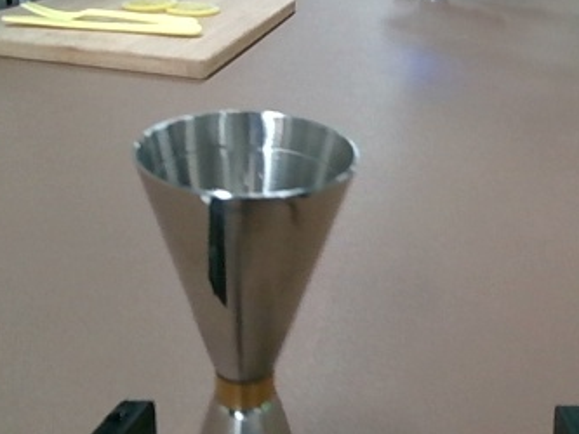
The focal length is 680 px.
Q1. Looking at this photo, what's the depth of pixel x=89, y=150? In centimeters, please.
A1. It's roughly 44 centimeters from the lens.

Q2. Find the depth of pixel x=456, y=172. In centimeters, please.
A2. 43 centimeters.

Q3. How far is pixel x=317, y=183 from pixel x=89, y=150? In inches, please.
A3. 12 inches

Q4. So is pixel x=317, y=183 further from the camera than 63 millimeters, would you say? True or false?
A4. true

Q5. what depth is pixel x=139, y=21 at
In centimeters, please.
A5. Roughly 66 centimeters from the viewpoint.

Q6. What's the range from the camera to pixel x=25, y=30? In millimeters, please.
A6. It's about 632 millimeters away.

